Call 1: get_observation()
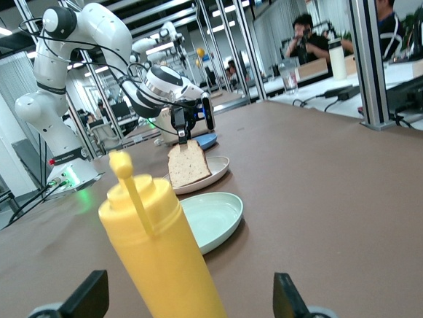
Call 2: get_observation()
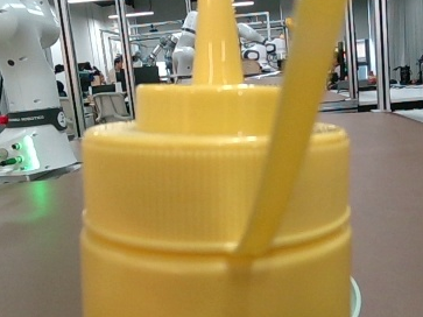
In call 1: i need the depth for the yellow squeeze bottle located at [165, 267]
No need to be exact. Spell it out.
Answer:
twenty-two centimetres
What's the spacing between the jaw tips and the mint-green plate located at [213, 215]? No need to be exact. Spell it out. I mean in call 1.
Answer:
thirty-four centimetres
